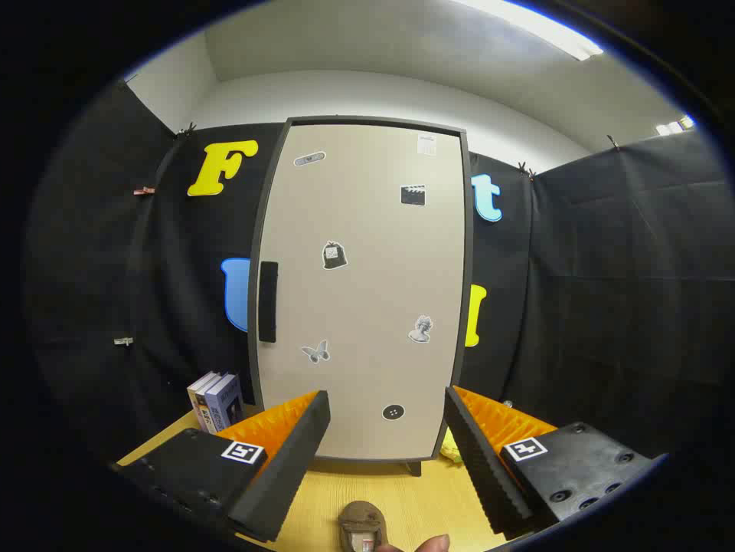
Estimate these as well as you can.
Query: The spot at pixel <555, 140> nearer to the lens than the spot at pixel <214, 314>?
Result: no
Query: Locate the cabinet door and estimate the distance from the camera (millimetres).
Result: <381, 254>, 403 millimetres
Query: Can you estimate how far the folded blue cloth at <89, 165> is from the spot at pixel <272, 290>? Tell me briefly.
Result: I don't see any folded blue cloth in this image.
